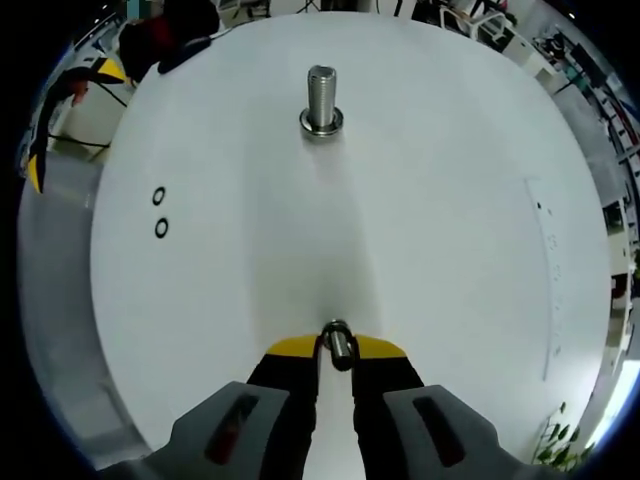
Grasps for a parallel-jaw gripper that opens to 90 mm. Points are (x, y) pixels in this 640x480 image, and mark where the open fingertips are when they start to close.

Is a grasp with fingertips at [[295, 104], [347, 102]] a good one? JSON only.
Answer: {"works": true}

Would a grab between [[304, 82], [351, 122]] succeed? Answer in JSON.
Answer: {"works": true}

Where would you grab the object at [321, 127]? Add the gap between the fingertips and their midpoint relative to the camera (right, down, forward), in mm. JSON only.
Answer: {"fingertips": [[293, 103], [349, 103]], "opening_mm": 41, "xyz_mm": [-4, -104, 131]}

